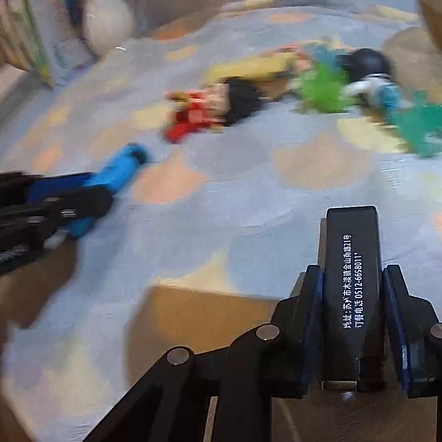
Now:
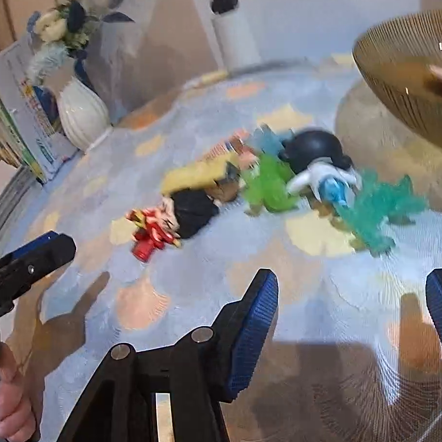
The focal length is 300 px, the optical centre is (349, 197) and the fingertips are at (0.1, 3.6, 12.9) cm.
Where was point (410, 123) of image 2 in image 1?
out of view
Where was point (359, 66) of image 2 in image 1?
[426, 7]
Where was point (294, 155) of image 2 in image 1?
[352, 65]
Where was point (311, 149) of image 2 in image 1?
[368, 64]
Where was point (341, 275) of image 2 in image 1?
[391, 170]
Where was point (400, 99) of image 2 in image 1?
out of view
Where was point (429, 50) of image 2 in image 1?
out of view
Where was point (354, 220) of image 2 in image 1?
[404, 127]
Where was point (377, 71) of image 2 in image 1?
out of view
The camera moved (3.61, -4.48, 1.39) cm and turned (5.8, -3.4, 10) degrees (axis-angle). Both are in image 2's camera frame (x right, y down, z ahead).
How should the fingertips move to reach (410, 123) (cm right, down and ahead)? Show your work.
Match in image 1: out of view, so can't triangulate
Depth by eye ~ 17.0 cm
Right of the camera ~ 3.6 cm
Down from the camera ~ -4.3 cm
Offset = (right, down, depth) - fingertips = (3.6, -4.3, 17.0) - (0.1, 3.6, 12.9) = (3.5, -7.9, 4.1) cm
Between the fingers? no
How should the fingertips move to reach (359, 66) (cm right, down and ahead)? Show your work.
Match in image 1: (426, 7)
Lens distortion: too large to triangulate
Depth by eye ~ 17.6 cm
Right of the camera ~ 0.6 cm
Down from the camera ~ -8.2 cm
Offset = (right, down, depth) - fingertips = (0.6, -8.2, 17.6) - (0.1, 3.6, 12.9) = (0.5, -11.8, 4.7) cm
Between the fingers? no
